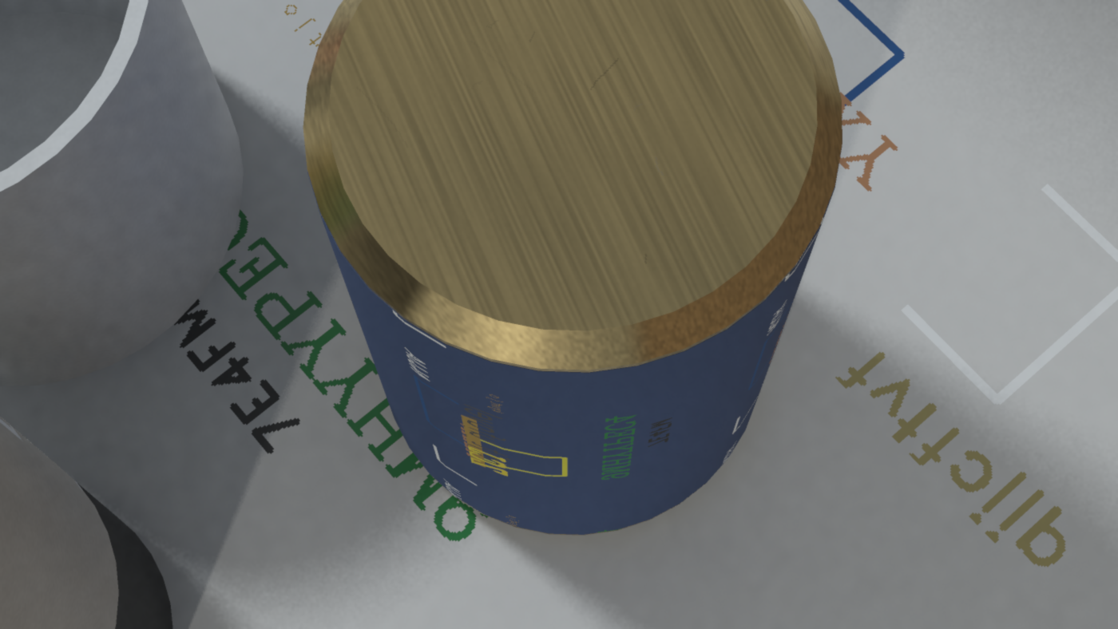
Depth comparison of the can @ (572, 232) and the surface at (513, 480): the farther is the surface at (513, 480).
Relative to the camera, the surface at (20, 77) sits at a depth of 34.4 cm.
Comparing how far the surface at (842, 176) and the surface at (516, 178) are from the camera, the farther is the surface at (842, 176).
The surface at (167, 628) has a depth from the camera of 30.5 cm.
